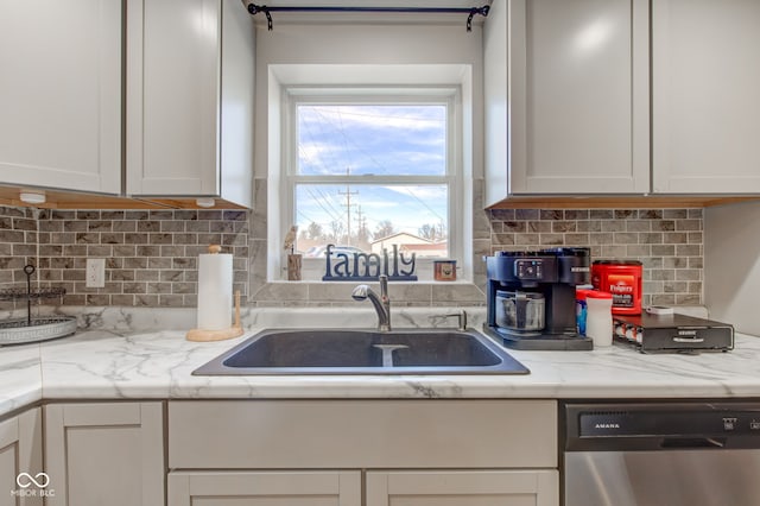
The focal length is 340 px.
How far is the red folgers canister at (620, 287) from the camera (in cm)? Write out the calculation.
Edge pixels: (616, 260), (616, 315)
Physical span ≈ 21.5 cm
Apparent span = 315 - 260 = 55 px
Depth = focal length × physical span / apparent span = 340 × 21.5 / 55 = 132.9 cm
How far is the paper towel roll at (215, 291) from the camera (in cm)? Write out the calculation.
Edge pixels: (216, 253), (214, 330)
Physical span ≈ 29.1 cm
Apparent span = √((216 - 214)² + (330 - 253)²) = 77 px
Depth = focal length × physical span / apparent span = 340 × 29.1 / 77 = 128.5 cm
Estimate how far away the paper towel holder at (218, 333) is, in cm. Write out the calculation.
Edge pixels: (186, 339), (240, 294)
Physical span ≈ 26.0 cm
Apparent span = √((240 - 186)² + (339 - 294)²) = 70 px
Depth = focal length × physical span / apparent span = 340 × 26.0 / 70 = 126.3 cm
